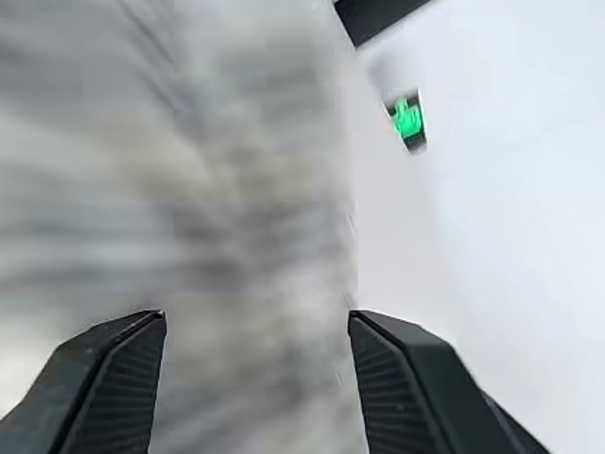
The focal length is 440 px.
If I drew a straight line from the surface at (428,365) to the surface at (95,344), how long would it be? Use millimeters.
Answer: The real-world distance between the surface at (428,365) and the surface at (95,344) is approximately 55 mm.
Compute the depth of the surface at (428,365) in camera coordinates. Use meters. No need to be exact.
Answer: The surface at (428,365) has a depth from the camera of 0.07 m.
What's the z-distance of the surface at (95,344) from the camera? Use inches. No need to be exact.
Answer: The distance from the camera to the surface at (95,344) is 3 in.
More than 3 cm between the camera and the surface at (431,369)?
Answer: yes
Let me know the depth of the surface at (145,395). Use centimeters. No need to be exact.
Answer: The range from the camera to the surface at (145,395) is 8 cm.
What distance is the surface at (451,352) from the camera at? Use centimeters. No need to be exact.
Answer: The surface at (451,352) appears at a camera distance of 7 cm.
